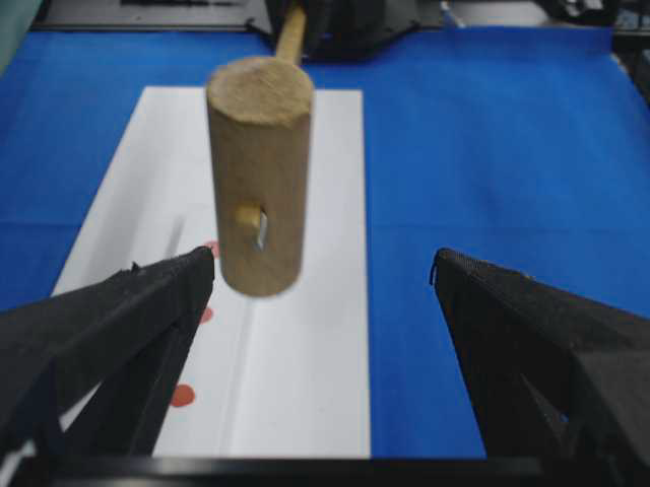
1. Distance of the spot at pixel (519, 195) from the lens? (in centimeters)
Measured from the camera, the spot at pixel (519, 195) is 55.3 centimeters away.
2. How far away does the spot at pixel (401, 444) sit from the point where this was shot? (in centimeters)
The camera depth at the spot at pixel (401, 444) is 38.3 centimeters.
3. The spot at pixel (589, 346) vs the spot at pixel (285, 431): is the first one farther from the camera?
no
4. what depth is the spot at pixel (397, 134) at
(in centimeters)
The picture puts the spot at pixel (397, 134) at a depth of 61.9 centimeters.
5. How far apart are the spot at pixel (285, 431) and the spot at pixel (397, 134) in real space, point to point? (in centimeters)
The distance from the spot at pixel (285, 431) to the spot at pixel (397, 134) is 33.1 centimeters.
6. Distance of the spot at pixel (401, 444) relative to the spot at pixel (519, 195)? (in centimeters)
The actual distance between the spot at pixel (519, 195) and the spot at pixel (401, 444) is close to 26.4 centimeters.
